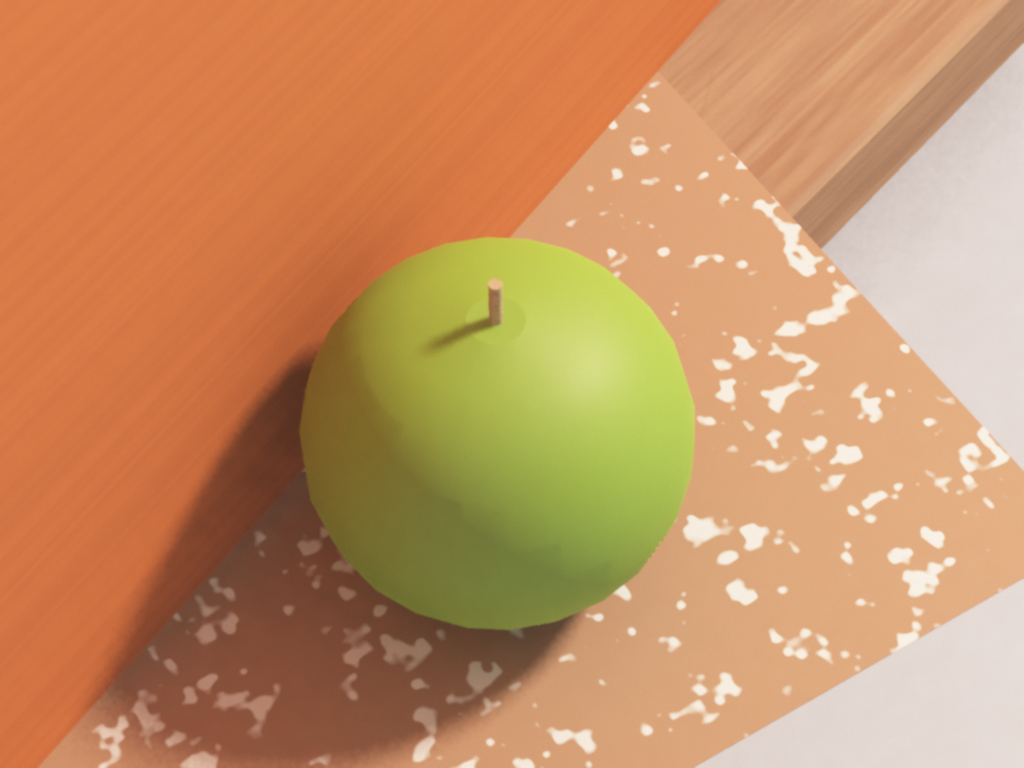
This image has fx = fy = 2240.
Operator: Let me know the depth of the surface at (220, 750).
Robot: ~426 mm
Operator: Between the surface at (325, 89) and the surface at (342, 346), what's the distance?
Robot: ~47 mm
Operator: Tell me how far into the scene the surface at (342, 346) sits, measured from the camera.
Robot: ~410 mm
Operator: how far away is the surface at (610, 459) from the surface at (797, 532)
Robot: ~73 mm
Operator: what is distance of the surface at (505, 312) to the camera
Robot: ~401 mm
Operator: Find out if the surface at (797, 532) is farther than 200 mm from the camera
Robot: yes
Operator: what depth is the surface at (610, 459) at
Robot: ~396 mm
